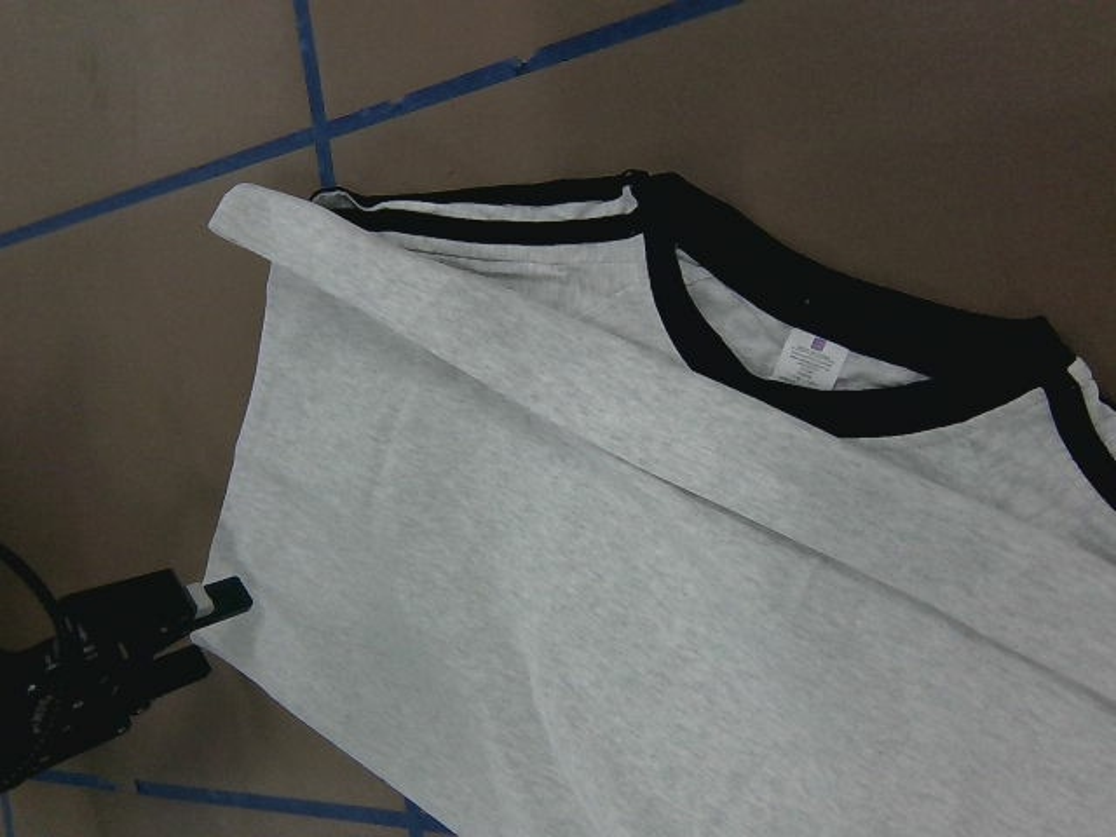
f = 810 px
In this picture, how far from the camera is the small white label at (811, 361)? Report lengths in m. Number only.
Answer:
0.348
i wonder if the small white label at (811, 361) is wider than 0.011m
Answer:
Yes
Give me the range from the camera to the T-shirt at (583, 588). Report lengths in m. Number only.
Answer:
0.398
